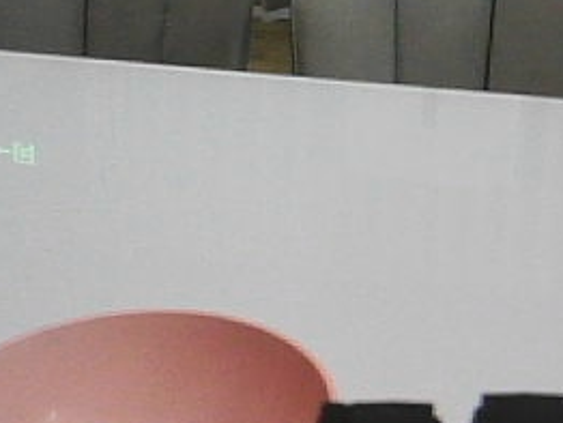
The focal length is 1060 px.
**Question:** Which of the spot at x=364, y=318 or the spot at x=561, y=127 is the shorter distance from the camera?
**Answer:** the spot at x=364, y=318

**Question:** Which is more close to camera, the spot at x=542, y=93 or the spot at x=450, y=179?
**Answer:** the spot at x=450, y=179

**Question:** How much more depth does the spot at x=424, y=11 have than the spot at x=398, y=140 (cm)?
**Answer:** 52.3 centimetres

**Question:** For this image, determine the depth of the spot at x=175, y=340. Use cm.
**Answer:** 42.4 centimetres

**Question:** Calculate the distance from the spot at x=450, y=179 to the spot at x=561, y=127. Use cm.
**Answer:** 15.5 centimetres

**Question:** Say how far the spot at x=364, y=318 is from the spot at x=542, y=93. Use cm.
**Answer:** 82.8 centimetres

**Question:** From the spot at x=424, y=11, how far is the spot at x=175, y=340 (cm)?
**Answer:** 96.0 centimetres

